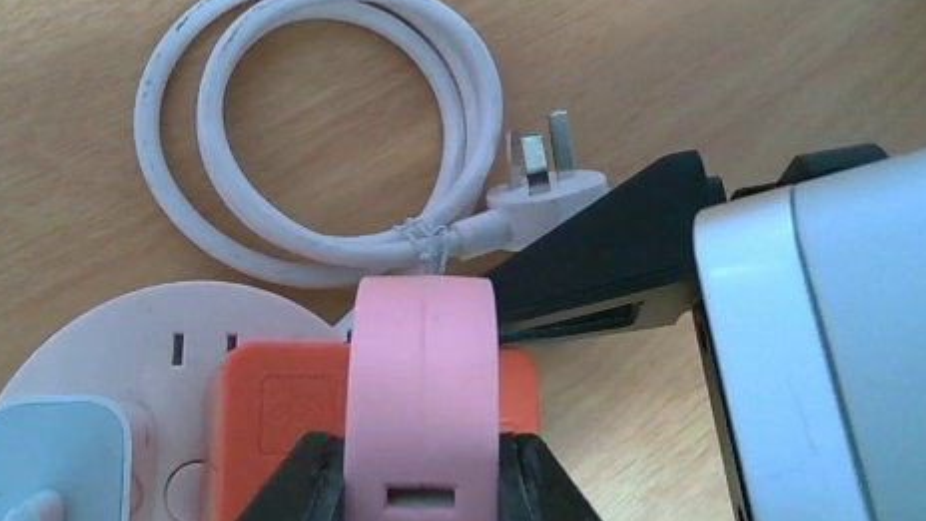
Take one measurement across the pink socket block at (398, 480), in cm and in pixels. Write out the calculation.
Physical span ≈ 1.6 cm
Opposite edges: (346, 480), (495, 480)
Span in the image = 495 − 346 = 149 px
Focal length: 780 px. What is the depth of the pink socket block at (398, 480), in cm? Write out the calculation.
Depth = focal length × physical span ÷ span in the image = 780 × 1.6 ÷ 149 = 8.4 cm
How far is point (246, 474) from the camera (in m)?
0.134
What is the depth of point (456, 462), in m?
0.084
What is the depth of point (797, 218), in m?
0.099
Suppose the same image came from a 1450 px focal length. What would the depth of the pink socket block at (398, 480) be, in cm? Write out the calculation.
Depth = focal length × physical span ÷ span in the image = 1450 × 1.6 ÷ 149 = 15.6 cm
